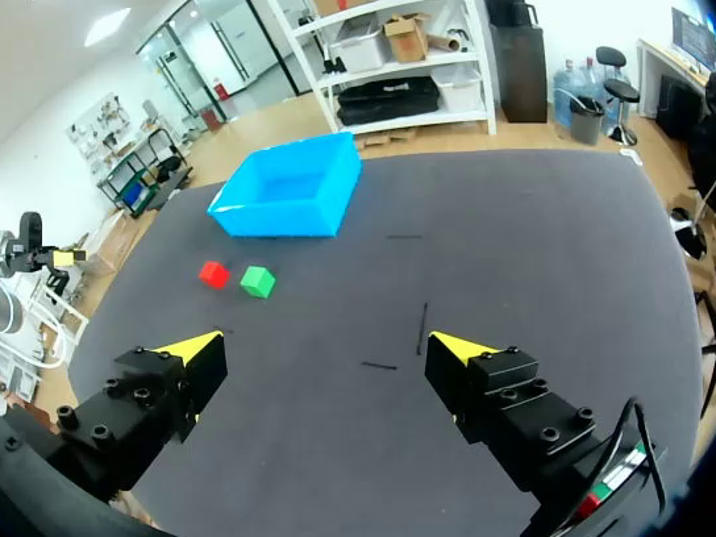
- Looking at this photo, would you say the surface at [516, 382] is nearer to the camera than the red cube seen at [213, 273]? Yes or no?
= yes
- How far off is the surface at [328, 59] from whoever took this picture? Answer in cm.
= 152.4
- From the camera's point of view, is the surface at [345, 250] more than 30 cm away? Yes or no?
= yes
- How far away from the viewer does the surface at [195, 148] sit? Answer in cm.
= 350.8
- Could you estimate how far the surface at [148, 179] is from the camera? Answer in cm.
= 302.9
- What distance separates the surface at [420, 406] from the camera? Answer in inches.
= 9.0
